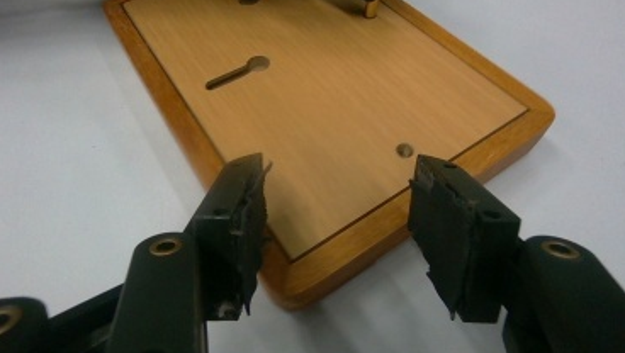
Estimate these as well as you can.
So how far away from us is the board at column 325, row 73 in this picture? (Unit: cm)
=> Somewhere near 14.8 cm.
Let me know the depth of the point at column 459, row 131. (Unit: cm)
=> It's about 12.7 cm away.
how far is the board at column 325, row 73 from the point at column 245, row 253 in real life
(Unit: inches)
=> About 3.8 in apart.
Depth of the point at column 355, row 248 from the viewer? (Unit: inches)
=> Estimated at 3.7 in.
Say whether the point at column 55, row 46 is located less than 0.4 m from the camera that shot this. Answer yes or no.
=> yes
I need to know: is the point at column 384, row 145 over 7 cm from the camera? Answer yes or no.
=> yes
